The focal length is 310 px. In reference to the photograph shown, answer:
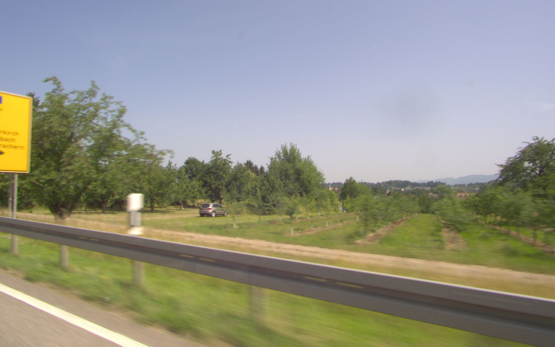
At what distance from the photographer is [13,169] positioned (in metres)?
10.7

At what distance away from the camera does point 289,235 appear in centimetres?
2247

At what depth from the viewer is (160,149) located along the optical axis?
44.1 ft

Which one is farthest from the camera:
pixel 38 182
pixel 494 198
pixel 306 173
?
pixel 306 173

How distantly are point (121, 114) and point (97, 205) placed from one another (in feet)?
127

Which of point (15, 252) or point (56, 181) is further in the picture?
point (56, 181)

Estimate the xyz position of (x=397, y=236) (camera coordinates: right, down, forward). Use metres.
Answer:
(8.49, 4.27, 22.45)

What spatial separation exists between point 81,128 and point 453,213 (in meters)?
22.5

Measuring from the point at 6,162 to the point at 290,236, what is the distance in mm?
14106

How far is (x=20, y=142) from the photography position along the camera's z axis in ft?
35.6

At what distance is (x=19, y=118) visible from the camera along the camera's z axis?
1086cm

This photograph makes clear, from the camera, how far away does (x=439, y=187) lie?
699 inches

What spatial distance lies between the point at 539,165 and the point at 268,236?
44203 mm

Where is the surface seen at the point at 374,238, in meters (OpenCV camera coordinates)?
(6.86, 4.42, 22.55)

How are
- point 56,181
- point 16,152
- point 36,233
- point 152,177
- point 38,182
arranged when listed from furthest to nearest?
point 152,177, point 56,181, point 38,182, point 16,152, point 36,233

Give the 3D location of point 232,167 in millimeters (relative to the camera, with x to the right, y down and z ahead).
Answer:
(-8042, -938, 55442)

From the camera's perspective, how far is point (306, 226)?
28.1 m

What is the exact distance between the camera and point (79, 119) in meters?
14.0

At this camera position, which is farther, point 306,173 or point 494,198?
point 306,173

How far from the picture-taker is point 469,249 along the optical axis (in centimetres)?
1916

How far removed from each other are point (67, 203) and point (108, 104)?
4.90m

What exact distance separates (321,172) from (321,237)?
39793 millimetres

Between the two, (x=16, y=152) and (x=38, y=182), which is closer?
(x=16, y=152)
